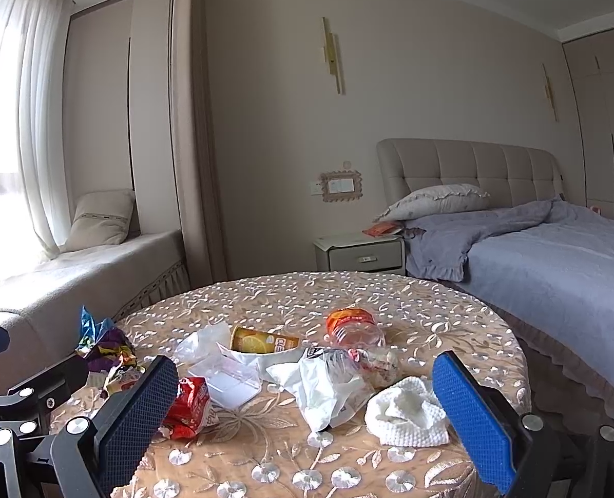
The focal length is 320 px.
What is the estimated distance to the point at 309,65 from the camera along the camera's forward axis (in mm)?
1877

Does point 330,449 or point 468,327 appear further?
point 468,327

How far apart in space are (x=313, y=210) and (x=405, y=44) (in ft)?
4.86

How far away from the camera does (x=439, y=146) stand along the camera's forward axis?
2.03m

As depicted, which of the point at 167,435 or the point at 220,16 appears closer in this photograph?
the point at 167,435

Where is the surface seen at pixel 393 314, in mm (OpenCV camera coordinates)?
(152, 113, 533)

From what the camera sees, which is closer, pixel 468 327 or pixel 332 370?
pixel 332 370

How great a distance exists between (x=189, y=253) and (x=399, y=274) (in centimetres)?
116.8

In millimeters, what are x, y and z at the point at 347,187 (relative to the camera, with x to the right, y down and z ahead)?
(268, -408, 2053)

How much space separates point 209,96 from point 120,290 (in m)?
1.47

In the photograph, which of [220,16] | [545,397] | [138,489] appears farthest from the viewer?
[220,16]

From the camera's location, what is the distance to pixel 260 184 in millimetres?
1955

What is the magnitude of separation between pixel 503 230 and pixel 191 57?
1.73 metres

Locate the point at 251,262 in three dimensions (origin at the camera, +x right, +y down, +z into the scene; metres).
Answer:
(-0.358, 0.084, 2.017)

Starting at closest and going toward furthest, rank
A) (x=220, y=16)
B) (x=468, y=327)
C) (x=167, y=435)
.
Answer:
(x=167, y=435), (x=468, y=327), (x=220, y=16)

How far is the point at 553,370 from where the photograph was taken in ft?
2.37

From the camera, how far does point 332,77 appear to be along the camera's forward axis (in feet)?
6.28

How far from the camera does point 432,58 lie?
1983 mm

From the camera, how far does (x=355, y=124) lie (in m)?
1.99

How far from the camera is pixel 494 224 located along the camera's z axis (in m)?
1.36

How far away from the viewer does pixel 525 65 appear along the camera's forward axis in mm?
2092

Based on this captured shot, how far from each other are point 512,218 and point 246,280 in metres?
1.50

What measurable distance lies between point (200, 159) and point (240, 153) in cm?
51.9
